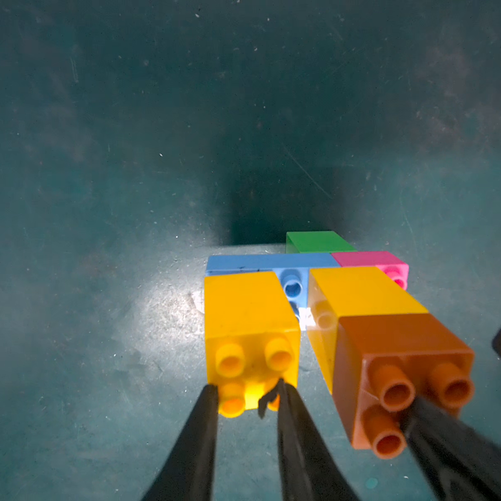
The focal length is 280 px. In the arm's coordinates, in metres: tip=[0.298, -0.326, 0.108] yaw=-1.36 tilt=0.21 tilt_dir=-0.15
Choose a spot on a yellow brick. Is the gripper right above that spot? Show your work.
Yellow brick: at (246, 312)
Where the gripper would land: (248, 403)
Gap right in the image ≈ 0.000 m
Gap up in the image ≈ 0.027 m
Image right, in the arm's axes = (cos(yaw), sin(yaw)) = (cos(-1.36), sin(-1.36)) = (0.209, -0.978)
Image up, in the arm's axes = (-sin(yaw), cos(yaw)) = (0.978, 0.209)
Move = gap right × image right + gap up × image up = 0.000 × (0.209, -0.978) + 0.027 × (0.978, 0.209) = (0.026, 0.006) m
Target = tip + move = (0.298, -0.326) + (0.026, 0.006) = (0.324, -0.320) m
Length of the move = √(0.026² + 0.006²) = 0.027 m
Lined up (within 0.02 m)? 0.027 ≥ 0.02, so no
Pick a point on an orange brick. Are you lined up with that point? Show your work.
Orange brick: at (403, 342)
Where the gripper would land: (248, 403)
Gap right in the image ≈ 0.045 m
Gap up in the image ≈ 0.025 m
Image right, in the arm's axes = (cos(yaw), sin(yaw)) = (cos(-1.36), sin(-1.36)) = (0.209, -0.978)
Image up, in the arm's axes = (-sin(yaw), cos(yaw)) = (0.978, 0.209)
Move = gap right × image right + gap up × image up = 0.045 × (0.209, -0.978) + 0.025 × (0.978, 0.209) = (0.034, -0.039) m
Target = tip + move = (0.298, -0.326) + (0.034, -0.039) = (0.332, -0.365) m
Length of the move = √(0.034² + (-0.039)²) = 0.052 m
Lined up (within 0.02 m)? 0.052 ≥ 0.02, so no
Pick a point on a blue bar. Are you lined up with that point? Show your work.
Blue bar: at (263, 262)
Where the gripper would land: (248, 403)
Gap right in the image ≈ 0.011 m
Gap up in the image ≈ 0.032 m
Image right, in the arm's axes = (cos(yaw), sin(yaw)) = (cos(-1.36), sin(-1.36)) = (0.209, -0.978)
Image up, in the arm's axes = (-sin(yaw), cos(yaw)) = (0.978, 0.209)
Move = gap right × image right + gap up × image up = 0.011 × (0.209, -0.978) + 0.032 × (0.978, 0.209) = (0.034, -0.004) m
Target = tip + move = (0.298, -0.326) + (0.034, -0.004) = (0.332, -0.330) m
Length of the move = √(0.034² + (-0.004)²) = 0.034 m
Lined up (within 0.02 m)? 0.034 ≥ 0.02, so no
